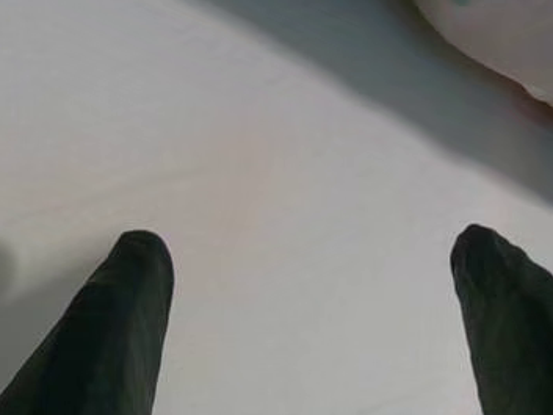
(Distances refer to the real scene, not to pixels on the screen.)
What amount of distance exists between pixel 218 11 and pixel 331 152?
0.167 feet

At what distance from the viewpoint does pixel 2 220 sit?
0.133 metres

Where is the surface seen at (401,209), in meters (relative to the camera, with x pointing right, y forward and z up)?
(0.038, 0.197, 0.000)

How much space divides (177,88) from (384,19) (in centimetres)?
8.1

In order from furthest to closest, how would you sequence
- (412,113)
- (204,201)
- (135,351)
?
(412,113), (204,201), (135,351)

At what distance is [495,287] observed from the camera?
0.091 m

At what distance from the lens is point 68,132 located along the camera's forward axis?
0.471 feet

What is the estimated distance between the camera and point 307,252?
0.576 ft

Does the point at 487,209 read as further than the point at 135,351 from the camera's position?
Yes

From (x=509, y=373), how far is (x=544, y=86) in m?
0.141

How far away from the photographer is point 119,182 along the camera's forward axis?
149 millimetres

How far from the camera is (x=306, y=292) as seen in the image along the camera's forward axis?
0.569 feet

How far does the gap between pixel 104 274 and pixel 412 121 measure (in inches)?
5.40

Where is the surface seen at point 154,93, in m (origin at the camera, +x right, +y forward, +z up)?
(-0.030, 0.157, 0.028)

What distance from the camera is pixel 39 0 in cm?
14.4

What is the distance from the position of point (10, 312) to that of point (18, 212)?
0.069ft

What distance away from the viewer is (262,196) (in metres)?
0.170

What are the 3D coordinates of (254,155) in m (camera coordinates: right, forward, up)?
(-0.006, 0.170, 0.014)

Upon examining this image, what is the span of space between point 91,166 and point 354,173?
0.257 feet

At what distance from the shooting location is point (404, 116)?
0.668 feet

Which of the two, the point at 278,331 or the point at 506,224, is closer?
the point at 278,331

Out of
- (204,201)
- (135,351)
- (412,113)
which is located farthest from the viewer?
(412,113)

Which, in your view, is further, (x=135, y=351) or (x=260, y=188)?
(x=260, y=188)
